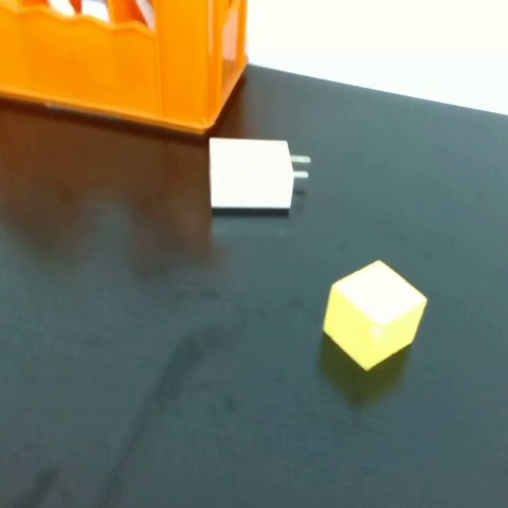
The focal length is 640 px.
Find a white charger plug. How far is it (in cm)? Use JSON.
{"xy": [252, 175], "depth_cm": 41.0}
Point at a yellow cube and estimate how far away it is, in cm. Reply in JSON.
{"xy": [373, 313], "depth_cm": 32.4}
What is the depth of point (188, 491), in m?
0.270
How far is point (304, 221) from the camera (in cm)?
42.0
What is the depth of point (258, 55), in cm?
57.8
